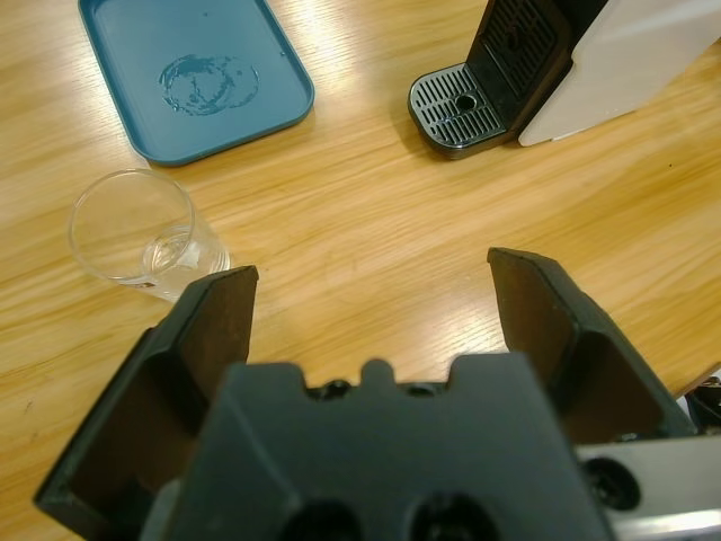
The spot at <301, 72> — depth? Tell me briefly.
Depth: 0.322 m.

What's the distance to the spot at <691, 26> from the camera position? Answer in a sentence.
The depth is 0.240 m.

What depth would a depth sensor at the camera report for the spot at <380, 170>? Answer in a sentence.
The camera is 0.318 m from the spot at <380, 170>.

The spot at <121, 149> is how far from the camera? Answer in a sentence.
It's 0.293 m away.

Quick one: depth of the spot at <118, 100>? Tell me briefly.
Around 0.297 m.

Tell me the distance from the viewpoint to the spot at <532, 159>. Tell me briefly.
Roughly 0.340 m.

